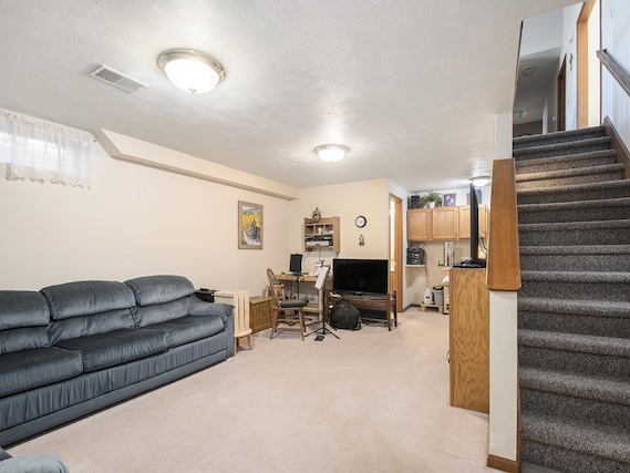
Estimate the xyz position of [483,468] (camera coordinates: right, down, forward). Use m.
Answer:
(0.95, 1.31, 1.78)

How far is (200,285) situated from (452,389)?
345cm

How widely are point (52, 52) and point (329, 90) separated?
1.85 metres

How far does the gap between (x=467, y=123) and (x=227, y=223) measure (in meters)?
3.60

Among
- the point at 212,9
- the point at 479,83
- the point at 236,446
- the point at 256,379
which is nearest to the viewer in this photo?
the point at 212,9

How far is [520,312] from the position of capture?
2084mm

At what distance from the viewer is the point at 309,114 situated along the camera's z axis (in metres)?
2.93

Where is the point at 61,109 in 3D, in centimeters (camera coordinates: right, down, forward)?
(-227, -114, 285)

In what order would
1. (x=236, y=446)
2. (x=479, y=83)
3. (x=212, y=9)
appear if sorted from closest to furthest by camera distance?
(x=212, y=9), (x=236, y=446), (x=479, y=83)

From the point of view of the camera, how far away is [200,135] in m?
3.49

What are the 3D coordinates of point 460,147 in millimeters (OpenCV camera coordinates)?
(1793, -1096, 3893)

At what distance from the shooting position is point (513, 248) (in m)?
1.75

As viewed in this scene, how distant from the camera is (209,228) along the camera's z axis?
473 centimetres

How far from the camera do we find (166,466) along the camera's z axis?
1848 mm

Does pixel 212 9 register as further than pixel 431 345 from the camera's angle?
No

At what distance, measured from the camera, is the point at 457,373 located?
101 inches

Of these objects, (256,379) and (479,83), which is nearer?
(479,83)

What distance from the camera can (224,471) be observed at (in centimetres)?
180

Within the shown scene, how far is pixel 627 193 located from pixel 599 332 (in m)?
1.43

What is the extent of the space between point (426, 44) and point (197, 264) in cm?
383

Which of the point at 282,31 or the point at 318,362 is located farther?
the point at 318,362

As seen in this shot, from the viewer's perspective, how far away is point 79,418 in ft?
7.86

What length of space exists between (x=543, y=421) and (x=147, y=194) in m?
4.28
